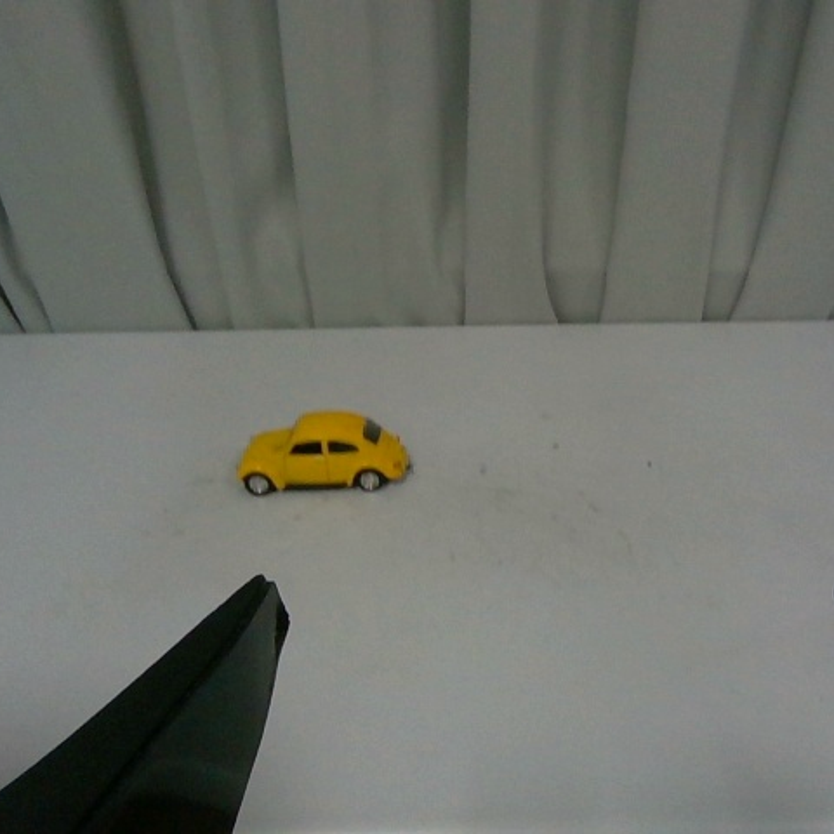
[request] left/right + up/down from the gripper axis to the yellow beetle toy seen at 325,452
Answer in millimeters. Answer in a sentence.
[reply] Shift 109 millimeters to the left and 181 millimeters down.
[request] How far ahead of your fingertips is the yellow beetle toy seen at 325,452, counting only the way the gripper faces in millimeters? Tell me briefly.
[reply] Something like 320 millimeters.
